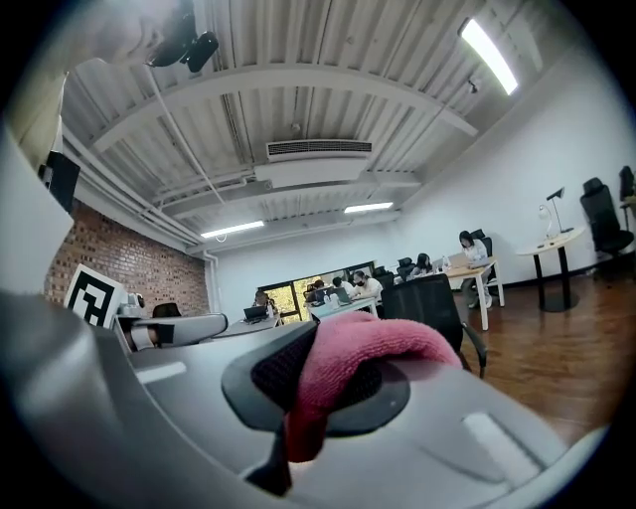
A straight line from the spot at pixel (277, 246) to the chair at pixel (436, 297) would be 3.66 meters long.
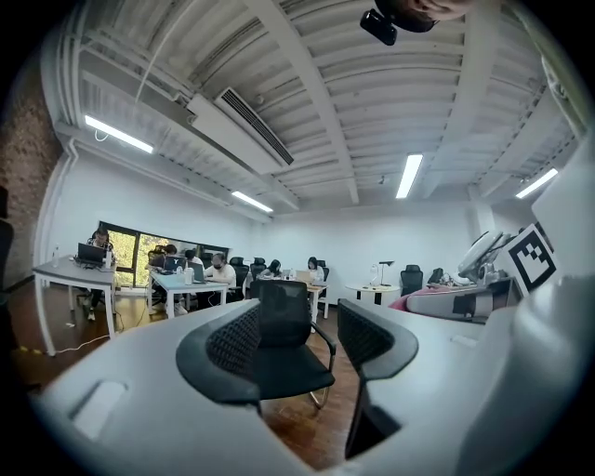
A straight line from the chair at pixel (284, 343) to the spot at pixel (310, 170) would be 2.80 meters long.
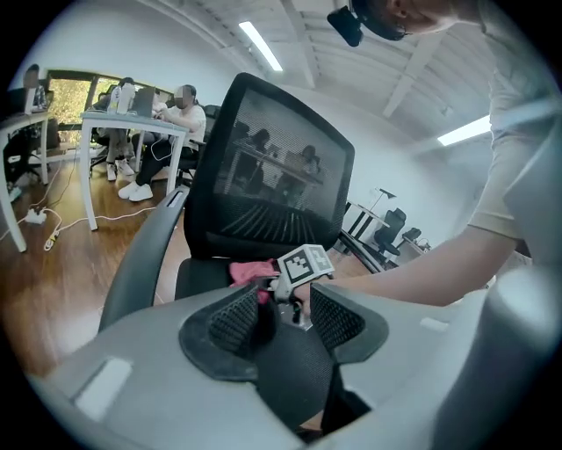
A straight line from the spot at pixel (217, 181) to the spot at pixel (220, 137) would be 0.10 meters long.
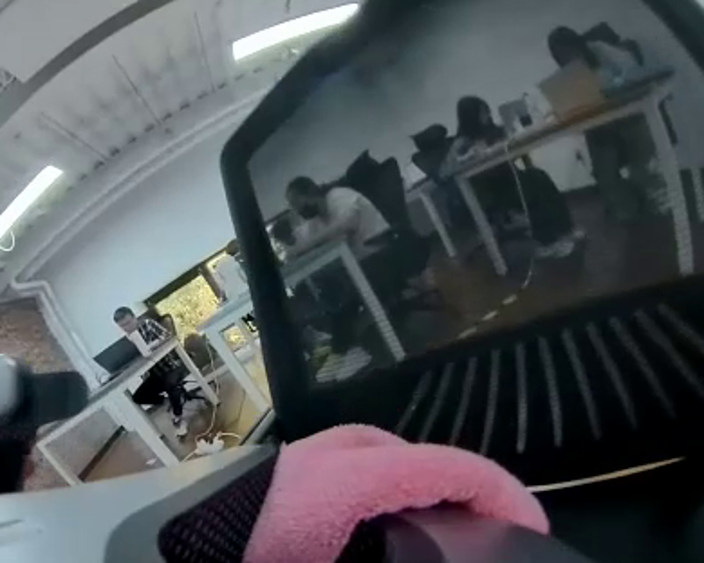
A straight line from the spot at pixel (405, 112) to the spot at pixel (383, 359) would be 0.20 meters long.
